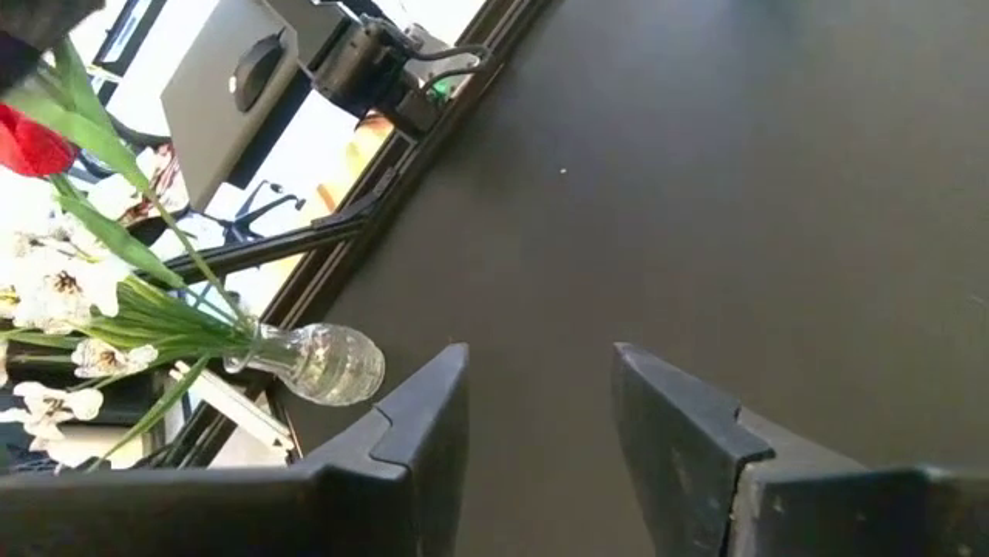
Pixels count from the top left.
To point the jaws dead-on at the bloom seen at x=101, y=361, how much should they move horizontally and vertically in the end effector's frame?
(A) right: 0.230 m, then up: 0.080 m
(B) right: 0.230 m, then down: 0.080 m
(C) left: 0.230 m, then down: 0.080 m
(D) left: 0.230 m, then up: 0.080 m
C
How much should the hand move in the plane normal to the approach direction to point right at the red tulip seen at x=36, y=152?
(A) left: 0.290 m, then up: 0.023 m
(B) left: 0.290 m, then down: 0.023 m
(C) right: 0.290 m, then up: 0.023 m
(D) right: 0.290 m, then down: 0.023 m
A
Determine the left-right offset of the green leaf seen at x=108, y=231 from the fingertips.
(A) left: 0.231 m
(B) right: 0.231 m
A
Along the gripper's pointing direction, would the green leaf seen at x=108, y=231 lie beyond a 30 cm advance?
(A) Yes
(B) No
B
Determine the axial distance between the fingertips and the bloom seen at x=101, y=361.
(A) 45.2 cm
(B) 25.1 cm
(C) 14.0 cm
C
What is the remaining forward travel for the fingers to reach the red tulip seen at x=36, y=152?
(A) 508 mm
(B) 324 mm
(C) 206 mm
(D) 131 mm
C
